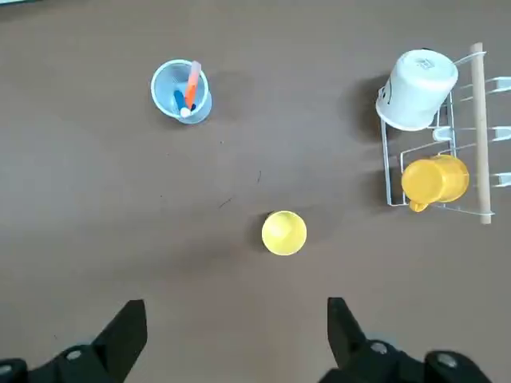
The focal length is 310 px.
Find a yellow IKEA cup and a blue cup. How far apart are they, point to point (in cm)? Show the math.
Yellow IKEA cup: at (437, 179), depth ≈ 43.5 cm
Blue cup: at (171, 76), depth ≈ 51.2 cm
Difference across the image ≈ 43.4 cm
Depth difference = 51.2 - 43.5 = 7.7 cm
Distance = √(difference across the image² + depth difference²) = √(43.4² + 7.7²) = 44.1 cm
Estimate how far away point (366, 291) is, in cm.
61.7
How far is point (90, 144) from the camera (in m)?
0.582
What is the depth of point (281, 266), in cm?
61.1
